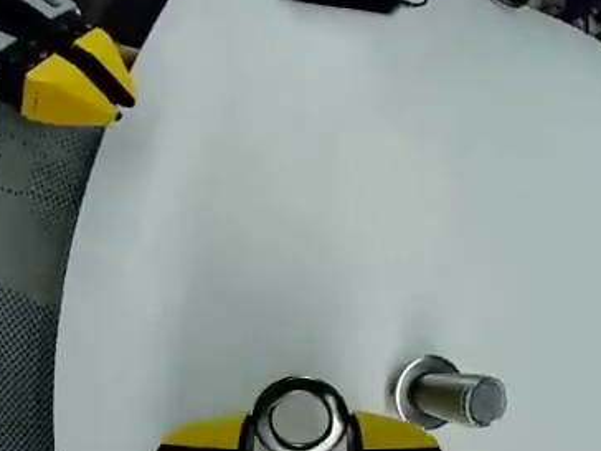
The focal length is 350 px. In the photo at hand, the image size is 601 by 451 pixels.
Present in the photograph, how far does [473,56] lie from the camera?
24.8 cm

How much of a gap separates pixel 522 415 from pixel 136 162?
28.0cm

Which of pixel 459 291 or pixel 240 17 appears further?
pixel 240 17

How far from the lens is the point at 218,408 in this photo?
15.0 centimetres

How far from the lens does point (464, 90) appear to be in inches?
9.10

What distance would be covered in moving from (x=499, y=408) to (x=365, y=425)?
48 millimetres

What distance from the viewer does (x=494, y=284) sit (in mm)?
175

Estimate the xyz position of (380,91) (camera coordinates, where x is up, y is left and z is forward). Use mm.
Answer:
(93, -56, 225)

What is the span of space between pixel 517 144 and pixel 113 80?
25.7 cm

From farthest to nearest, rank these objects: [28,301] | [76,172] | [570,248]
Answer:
[76,172]
[570,248]
[28,301]

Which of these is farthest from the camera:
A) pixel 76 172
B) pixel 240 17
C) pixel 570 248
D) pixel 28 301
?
pixel 240 17

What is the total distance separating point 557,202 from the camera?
0.20 m

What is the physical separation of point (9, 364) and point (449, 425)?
253mm

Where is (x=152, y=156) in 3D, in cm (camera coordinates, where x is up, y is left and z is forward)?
(4.6, 9.3, 20.5)

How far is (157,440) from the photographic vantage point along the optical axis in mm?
142

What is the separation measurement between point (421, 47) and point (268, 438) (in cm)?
28.7

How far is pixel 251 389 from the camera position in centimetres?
15.4

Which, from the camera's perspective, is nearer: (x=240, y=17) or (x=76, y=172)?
(x=76, y=172)

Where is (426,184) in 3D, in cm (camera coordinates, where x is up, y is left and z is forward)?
(2.6, -7.5, 19.8)

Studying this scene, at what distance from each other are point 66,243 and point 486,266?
0.868ft

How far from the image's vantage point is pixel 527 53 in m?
0.26

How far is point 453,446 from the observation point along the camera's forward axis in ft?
0.47

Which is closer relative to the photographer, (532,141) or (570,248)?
(570,248)
